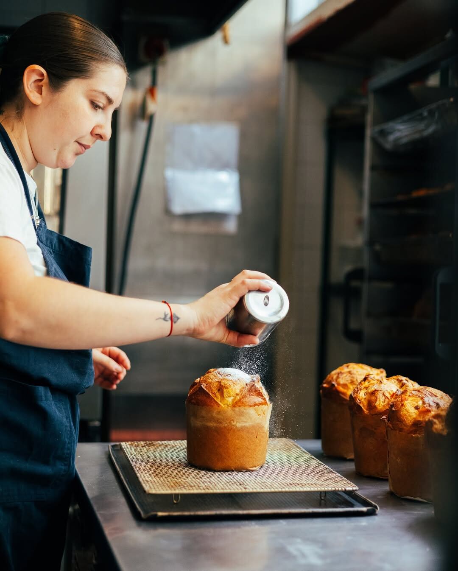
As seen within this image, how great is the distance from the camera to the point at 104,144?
2346mm

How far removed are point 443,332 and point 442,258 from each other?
1.07 ft

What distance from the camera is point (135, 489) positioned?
1010 mm

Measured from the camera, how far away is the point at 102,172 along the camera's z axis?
7.66 ft

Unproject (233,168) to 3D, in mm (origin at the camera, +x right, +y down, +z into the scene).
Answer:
(23, -560, 2949)

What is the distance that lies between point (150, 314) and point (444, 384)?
7.31 ft

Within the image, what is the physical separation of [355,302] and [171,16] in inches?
71.4

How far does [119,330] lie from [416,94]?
8.04ft

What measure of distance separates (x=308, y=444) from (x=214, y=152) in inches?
71.9

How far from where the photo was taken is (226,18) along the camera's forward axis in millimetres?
2602

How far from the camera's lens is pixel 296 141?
11.5 feet

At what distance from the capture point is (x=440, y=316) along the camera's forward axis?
270 centimetres

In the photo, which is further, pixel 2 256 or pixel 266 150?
pixel 266 150

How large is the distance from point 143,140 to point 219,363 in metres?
1.79

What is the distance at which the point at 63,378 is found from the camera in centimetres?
105

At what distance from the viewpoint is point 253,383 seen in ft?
3.82

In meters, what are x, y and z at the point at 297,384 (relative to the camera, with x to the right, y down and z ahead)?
(0.14, 0.20, 1.21)

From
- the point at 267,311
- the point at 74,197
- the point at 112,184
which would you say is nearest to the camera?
the point at 267,311

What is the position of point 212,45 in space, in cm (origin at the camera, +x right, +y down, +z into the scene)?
(-8, -112, 288)

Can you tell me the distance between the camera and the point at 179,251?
2881mm

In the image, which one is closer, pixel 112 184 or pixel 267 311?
pixel 267 311

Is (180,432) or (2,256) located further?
(180,432)

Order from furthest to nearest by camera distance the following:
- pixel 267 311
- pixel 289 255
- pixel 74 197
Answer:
pixel 289 255 → pixel 74 197 → pixel 267 311
